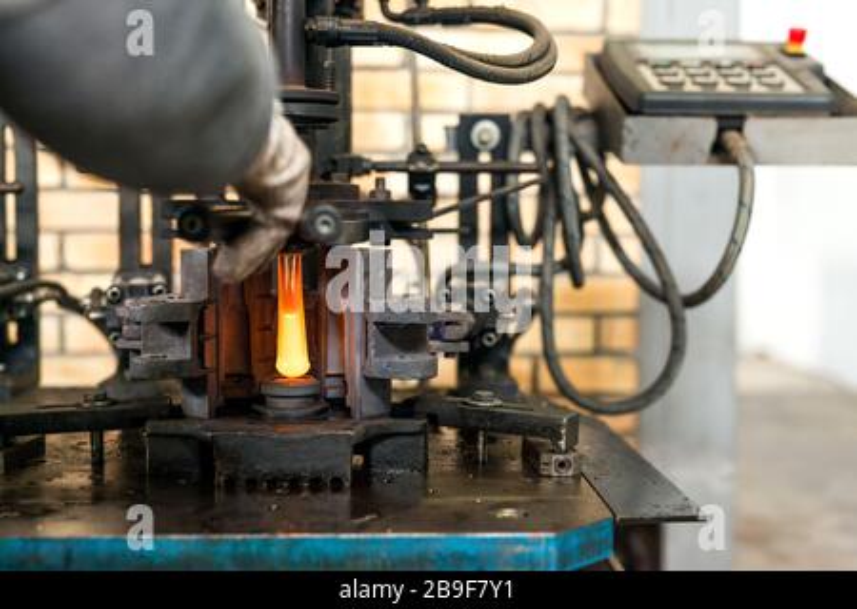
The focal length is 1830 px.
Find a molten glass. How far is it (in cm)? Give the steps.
Location: (290, 318)
Edges: (288, 254), (292, 377)
Span in pixels = √((292 - 288)² + (377 - 254)²) = 123 px
Actual span ≈ 13.1 cm
Distance = focal length · actual span / span in pixels = 1830 · 13.1 / 123 = 194.9 cm
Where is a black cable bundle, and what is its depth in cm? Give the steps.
Location: (568, 216)
Edges: (541, 105), (675, 379)
Span in pixels = √((675 - 541)² + (379 - 105)²) = 305 px
Actual span ≈ 38.2 cm
Distance = focal length · actual span / span in pixels = 1830 · 38.2 / 305 = 229.2 cm
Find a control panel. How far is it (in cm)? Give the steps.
Location: (715, 78)
Edges: (600, 69), (831, 92)
Span in pixels = √((831 - 600)² + (92 - 69)²) = 232 px
Actual span ≈ 29.0 cm
Distance = focal length · actual span / span in pixels = 1830 · 29.0 / 232 = 228.8 cm
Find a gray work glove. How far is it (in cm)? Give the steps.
Location: (269, 202)
Edges: (235, 282), (294, 128)
Span in pixels = √((294 - 235)² + (282 - 128)²) = 165 px
Actual span ≈ 15.4 cm
Distance = focal length · actual span / span in pixels = 1830 · 15.4 / 165 = 170.8 cm
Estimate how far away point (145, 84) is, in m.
1.538
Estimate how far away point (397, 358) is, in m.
1.917
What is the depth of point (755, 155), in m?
2.250
